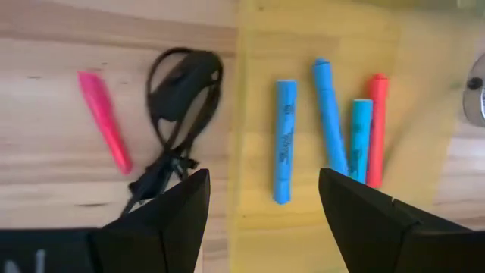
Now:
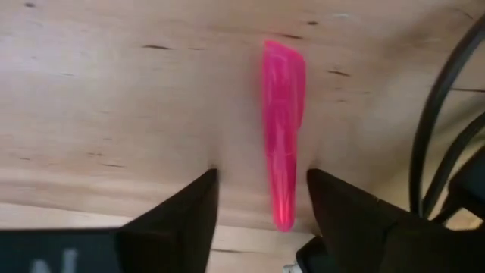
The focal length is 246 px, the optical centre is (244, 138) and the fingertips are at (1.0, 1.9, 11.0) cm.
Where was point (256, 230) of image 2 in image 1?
[113, 182]
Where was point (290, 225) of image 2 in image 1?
[129, 167]
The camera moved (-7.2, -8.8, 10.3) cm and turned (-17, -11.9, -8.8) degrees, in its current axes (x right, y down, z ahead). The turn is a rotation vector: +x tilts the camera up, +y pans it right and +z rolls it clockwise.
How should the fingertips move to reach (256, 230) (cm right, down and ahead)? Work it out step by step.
Same point in image 1: (113, 182)
Lens distortion: small
Without the rotation = (113, 182) rotated by (17, 11.9, 8.8) degrees = (173, 93)
Parallax in y = 93 − 230 = -137 px
Pixels from centre = 93 − 138 = -45 px
Depth = (focal length × move down − pixels from centre × move ahead) / parallax = (246 × (-8.8) − (-45) × 10.3) / (-137) = (-2164.8 − (-463.5)) / (-137) = -1701.3 / (-137) = 12.4 cm
Right of the camera = (x − centre x) × depth / focal length = (256 − 244) × 12.4 / 246 = 0.6 cm
Down from the camera = (y − centre y) × depth / focal length = (230 − 138) × 12.4 / 246 = 4.6 cm
From the fingertips = (right, down, depth) − fingertips = (0.6, 4.6, 12.4) − (1.0, 1.9, 11.0) = (-0.4, 2.7, 1.4) cm
Would closing now pinch that exact spot? no
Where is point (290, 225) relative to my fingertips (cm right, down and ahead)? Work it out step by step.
Same point in image 1: (129, 167)
Lens distortion: small
Without the rotation = (129, 167) rotated by (17, 11.9, 8.8) degrees = (188, 81)
Parallax in y = 81 − 225 = -144 px
Pixels from centre = 81 − 138 = -57 px
Depth = (focal length × move down − pixels from centre × move ahead) / parallax = (246 × (-8.8) − (-57) × 10.3) / (-144) = (-2164.8 − (-587.1)) / (-144) = -1577.7 / (-144) = 11.0 cm
Right of the camera = (x − centre x) × depth / focal length = (290 − 244) × 11.0 / 246 = 2.1 cm
Down from the camera = (y − centre y) × depth / focal length = (225 − 138) × 11.0 / 246 = 3.9 cm
From the fingertips = (right, down, depth) − fingertips = (2.1, 3.9, 11.0) − (1.0, 1.9, 11.0) = (1.1, 2.0, 0.0) cm
Would closing now pinch that exact spot? no
